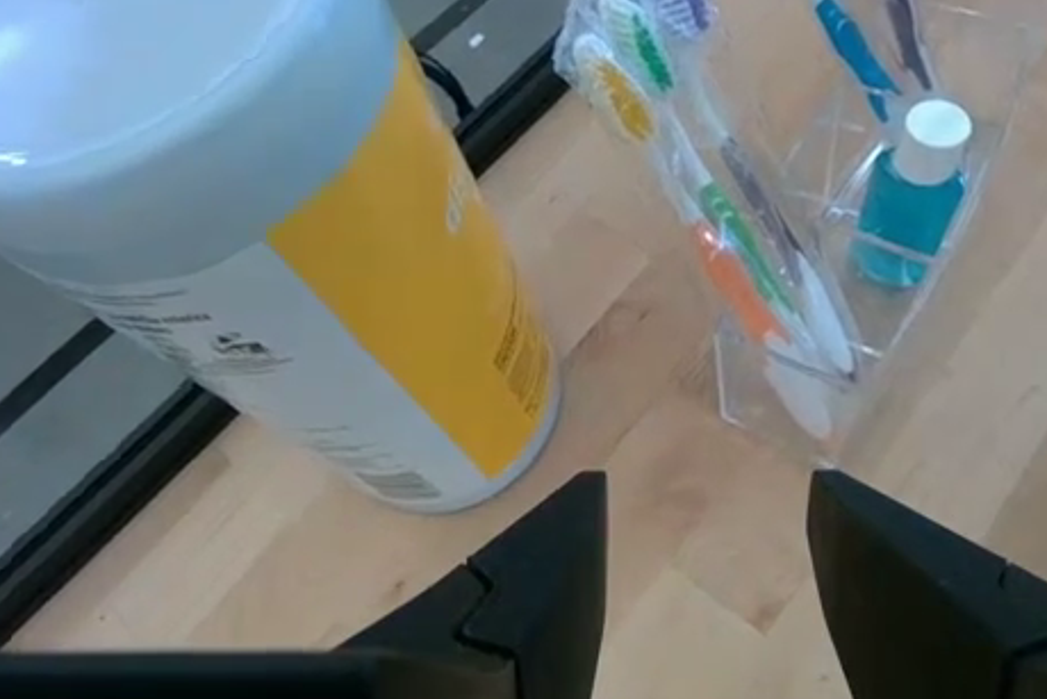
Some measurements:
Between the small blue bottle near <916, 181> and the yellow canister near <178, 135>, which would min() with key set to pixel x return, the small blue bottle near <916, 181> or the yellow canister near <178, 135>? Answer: the yellow canister
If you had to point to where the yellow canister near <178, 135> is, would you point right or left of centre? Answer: left
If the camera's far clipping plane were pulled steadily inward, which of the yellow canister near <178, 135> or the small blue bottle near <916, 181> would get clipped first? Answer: the small blue bottle
